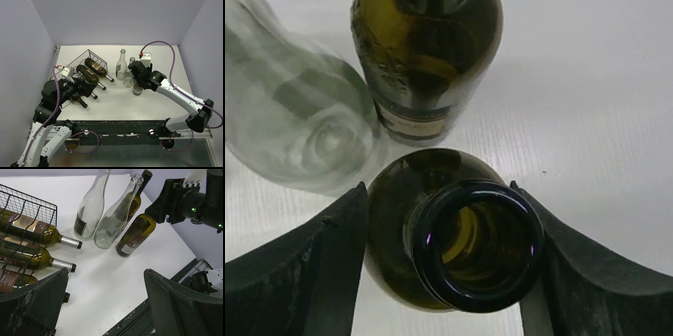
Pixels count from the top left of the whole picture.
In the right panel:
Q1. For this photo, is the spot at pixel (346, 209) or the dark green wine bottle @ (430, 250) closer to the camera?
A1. the dark green wine bottle @ (430, 250)

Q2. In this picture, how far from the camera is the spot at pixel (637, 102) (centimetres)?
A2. about 40.7 centimetres

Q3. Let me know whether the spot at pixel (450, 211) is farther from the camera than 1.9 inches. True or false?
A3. true

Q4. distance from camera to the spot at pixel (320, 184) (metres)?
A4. about 0.263 metres

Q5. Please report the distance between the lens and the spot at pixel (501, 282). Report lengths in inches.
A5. about 4.2 inches

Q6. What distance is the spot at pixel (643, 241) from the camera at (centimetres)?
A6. about 39.3 centimetres

